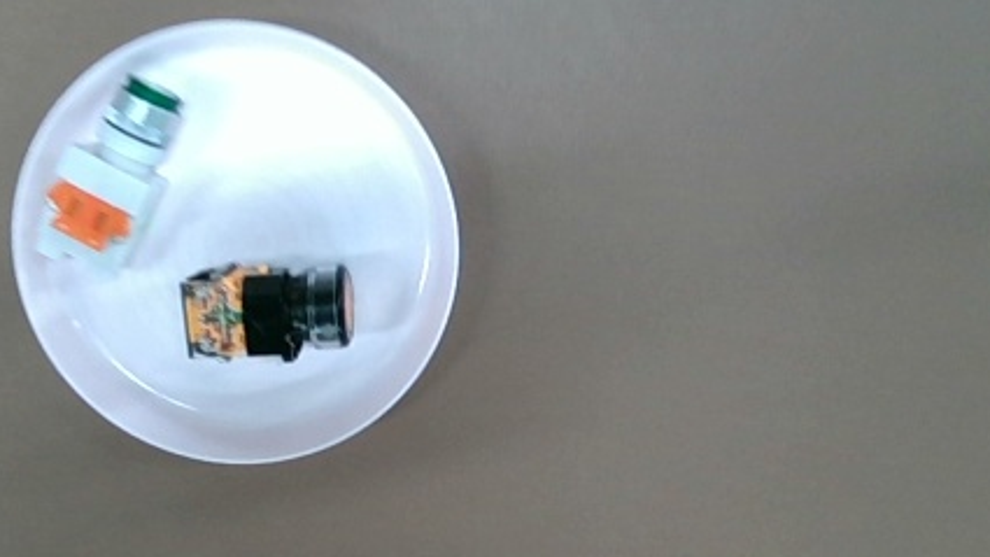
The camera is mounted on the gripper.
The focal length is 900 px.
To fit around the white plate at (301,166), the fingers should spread 18cm.
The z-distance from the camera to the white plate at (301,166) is 38cm.
